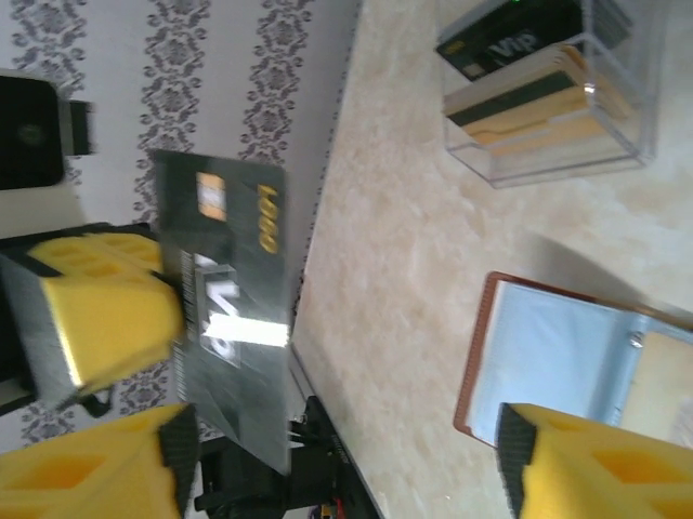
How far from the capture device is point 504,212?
11.47 inches

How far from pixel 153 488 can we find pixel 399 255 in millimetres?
346

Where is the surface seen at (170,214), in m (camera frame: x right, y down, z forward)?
(-0.051, -0.014, 0.122)

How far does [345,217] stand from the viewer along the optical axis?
20.36 inches

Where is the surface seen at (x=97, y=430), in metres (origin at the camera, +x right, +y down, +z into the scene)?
(-0.045, 0.030, 0.077)

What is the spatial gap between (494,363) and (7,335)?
9.43 inches

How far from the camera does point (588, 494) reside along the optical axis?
0.060m

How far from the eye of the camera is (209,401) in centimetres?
13.3

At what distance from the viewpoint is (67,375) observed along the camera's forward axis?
0.422 ft

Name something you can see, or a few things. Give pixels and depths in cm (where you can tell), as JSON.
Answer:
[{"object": "card holder", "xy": [563, 358], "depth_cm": 22.6}, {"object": "small clear plastic box", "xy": [552, 103]}]

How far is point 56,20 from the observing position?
19.10 inches

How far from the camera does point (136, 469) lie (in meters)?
0.069

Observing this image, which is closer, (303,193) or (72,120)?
(72,120)

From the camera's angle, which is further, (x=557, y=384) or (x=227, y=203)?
(x=557, y=384)

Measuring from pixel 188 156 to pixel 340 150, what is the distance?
450 millimetres

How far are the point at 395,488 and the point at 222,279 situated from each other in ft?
1.123

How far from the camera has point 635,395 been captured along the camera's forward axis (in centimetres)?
19.5

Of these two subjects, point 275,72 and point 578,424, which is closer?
point 578,424
